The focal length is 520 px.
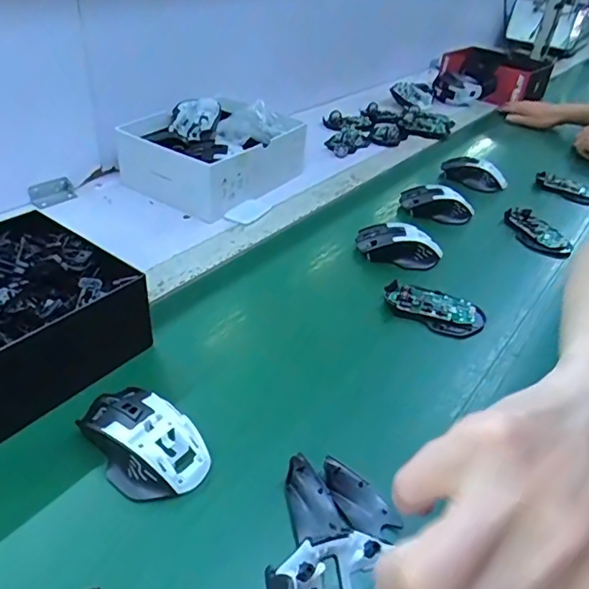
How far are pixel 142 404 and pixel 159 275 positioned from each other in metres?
0.232

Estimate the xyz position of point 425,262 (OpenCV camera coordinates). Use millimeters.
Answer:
(170, -41, 668)

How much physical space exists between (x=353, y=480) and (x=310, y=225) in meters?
0.437

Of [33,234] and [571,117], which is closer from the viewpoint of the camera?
[33,234]

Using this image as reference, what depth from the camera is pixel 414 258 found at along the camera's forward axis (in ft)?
2.182

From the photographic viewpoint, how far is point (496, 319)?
599 millimetres

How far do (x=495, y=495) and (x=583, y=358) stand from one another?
0.254 feet

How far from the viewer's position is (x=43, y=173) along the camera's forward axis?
806 mm

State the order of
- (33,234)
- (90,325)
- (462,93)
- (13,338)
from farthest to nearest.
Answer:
(462,93), (33,234), (90,325), (13,338)

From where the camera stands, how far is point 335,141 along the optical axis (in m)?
1.000

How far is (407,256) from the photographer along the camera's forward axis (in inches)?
26.12

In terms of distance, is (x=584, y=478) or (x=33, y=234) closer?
(x=584, y=478)

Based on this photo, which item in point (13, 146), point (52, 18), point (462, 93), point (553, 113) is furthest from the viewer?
point (462, 93)

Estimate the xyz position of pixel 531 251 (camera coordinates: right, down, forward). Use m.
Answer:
(0.337, -0.062, 0.731)

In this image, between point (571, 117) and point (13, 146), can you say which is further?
point (571, 117)

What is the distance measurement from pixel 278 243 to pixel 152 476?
40.8cm

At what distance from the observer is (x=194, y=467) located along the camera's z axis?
0.402 meters

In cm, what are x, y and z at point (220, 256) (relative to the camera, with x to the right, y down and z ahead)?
(-9.5, -4.9, 66.2)

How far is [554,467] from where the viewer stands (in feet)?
0.505

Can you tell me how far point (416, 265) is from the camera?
0.668 metres

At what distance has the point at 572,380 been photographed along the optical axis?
0.615 ft

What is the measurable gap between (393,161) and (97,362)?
2.321ft

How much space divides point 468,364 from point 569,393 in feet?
1.211
